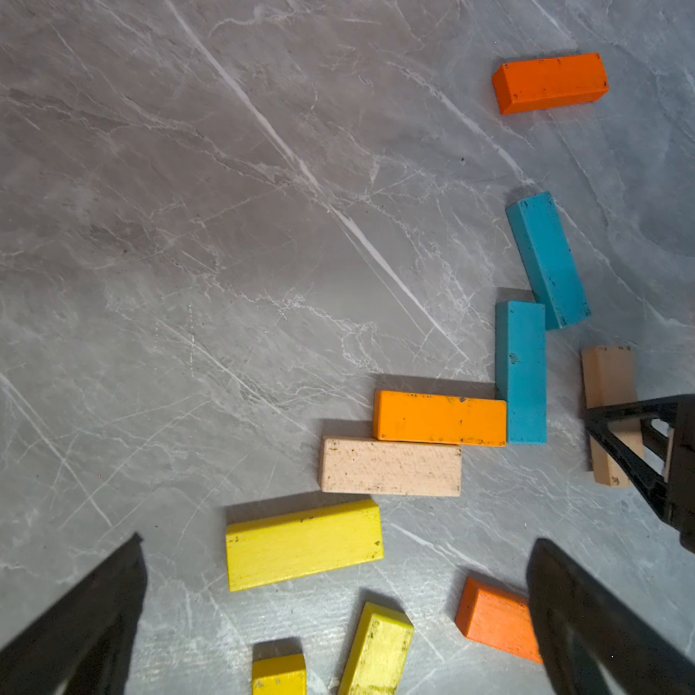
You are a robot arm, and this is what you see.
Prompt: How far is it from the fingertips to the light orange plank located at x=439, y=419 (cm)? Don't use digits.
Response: Sixteen centimetres

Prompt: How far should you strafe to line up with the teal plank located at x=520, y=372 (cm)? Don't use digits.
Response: Right: twelve centimetres

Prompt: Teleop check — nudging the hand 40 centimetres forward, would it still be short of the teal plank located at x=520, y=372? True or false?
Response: False

